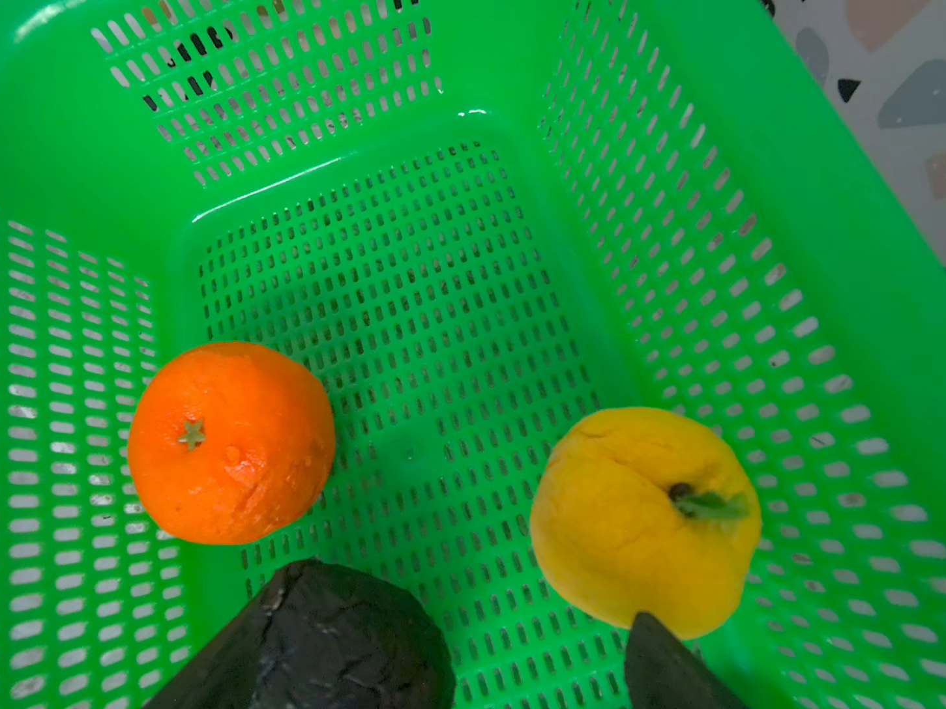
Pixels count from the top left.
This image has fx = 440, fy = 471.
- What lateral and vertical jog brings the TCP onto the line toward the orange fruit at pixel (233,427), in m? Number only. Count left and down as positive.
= [+0.074, -0.009]
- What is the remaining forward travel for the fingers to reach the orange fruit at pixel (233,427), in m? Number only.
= 0.067
